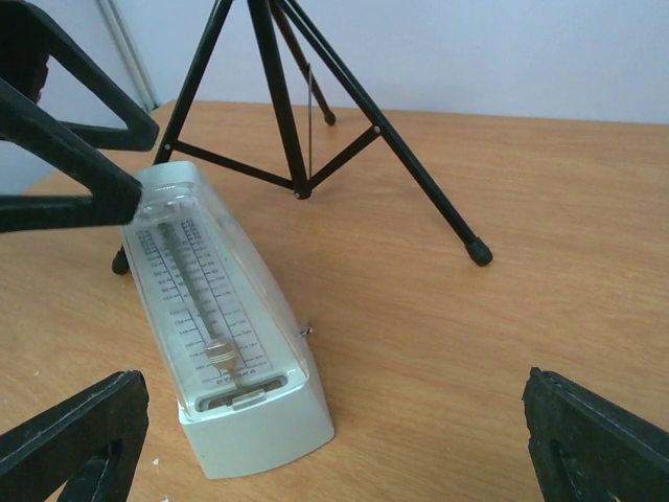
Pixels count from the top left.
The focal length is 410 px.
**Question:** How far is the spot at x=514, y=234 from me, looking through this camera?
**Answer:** 41.1 cm or so.

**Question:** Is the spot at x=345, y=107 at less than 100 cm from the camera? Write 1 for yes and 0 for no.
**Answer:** 1

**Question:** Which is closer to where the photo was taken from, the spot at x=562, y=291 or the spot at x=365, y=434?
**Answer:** The spot at x=365, y=434, by the look of it.

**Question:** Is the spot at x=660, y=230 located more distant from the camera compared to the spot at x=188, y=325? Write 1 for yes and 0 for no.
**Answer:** 1

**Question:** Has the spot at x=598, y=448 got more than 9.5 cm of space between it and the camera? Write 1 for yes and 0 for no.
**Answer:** 0

